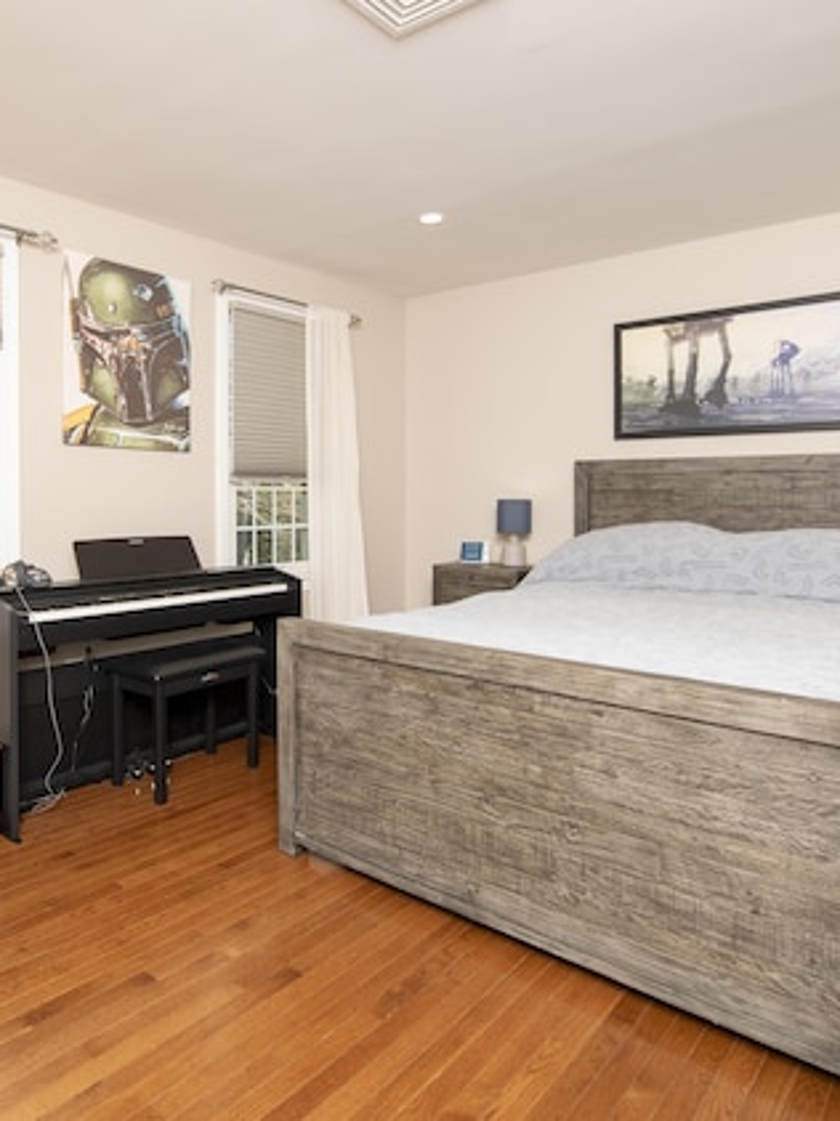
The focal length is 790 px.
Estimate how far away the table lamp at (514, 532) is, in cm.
448.0
